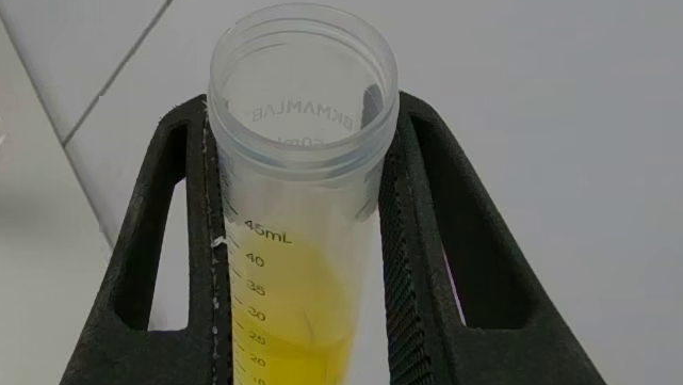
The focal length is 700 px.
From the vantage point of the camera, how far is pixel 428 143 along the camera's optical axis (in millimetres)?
118

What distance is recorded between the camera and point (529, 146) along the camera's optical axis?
339mm

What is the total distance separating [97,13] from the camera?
1.616 ft

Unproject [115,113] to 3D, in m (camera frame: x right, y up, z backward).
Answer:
(-0.166, 0.058, -0.490)

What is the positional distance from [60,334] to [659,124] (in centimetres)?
34.7

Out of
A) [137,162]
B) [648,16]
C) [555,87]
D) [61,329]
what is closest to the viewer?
[648,16]

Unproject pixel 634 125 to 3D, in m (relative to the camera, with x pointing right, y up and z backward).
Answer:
(0.123, 0.029, -0.315)

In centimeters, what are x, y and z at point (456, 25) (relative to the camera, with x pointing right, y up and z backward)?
(5.6, 8.3, -35.1)

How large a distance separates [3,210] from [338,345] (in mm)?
375

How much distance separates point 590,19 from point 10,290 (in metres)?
0.357

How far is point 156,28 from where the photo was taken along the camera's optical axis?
1.518 ft

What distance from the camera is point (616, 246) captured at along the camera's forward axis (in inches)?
12.75

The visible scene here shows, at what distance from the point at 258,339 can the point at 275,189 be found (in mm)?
42

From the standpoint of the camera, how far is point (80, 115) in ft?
1.679

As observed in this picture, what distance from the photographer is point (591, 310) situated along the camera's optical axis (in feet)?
1.089

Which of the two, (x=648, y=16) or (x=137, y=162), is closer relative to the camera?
(x=648, y=16)

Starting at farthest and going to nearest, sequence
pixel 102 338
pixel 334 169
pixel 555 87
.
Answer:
pixel 555 87
pixel 334 169
pixel 102 338

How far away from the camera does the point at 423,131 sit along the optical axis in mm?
120

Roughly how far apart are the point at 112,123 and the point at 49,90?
84 mm

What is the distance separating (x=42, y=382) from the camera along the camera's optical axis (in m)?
0.393

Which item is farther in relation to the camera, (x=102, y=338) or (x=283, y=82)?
(x=283, y=82)

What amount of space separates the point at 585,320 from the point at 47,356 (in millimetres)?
297

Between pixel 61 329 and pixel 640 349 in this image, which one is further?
pixel 61 329
